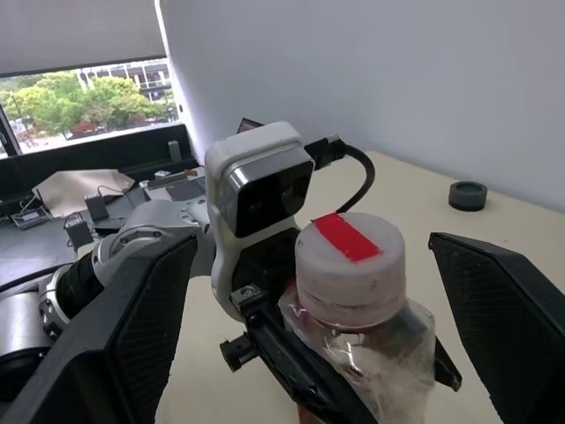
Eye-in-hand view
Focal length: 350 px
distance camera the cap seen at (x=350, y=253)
About 107mm from the camera.

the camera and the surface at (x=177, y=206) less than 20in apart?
yes

